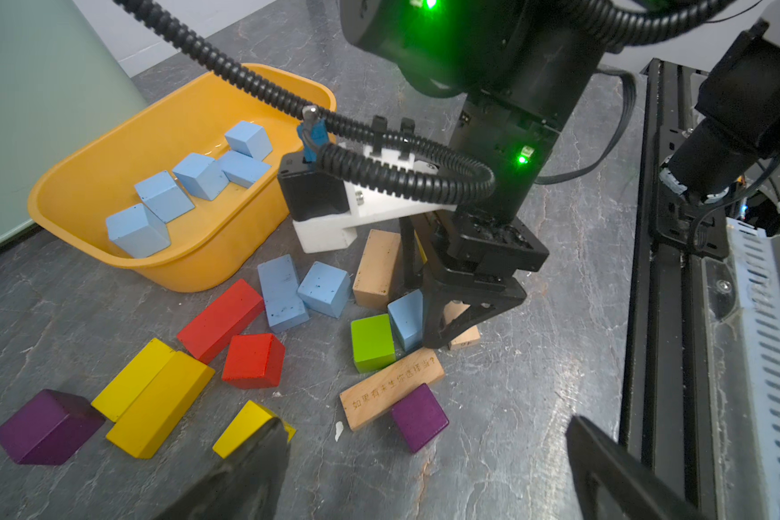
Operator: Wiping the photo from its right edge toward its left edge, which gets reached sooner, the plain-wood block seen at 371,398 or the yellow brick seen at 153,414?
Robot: the plain-wood block
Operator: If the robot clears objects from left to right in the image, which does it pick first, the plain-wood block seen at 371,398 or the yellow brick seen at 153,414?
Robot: the yellow brick
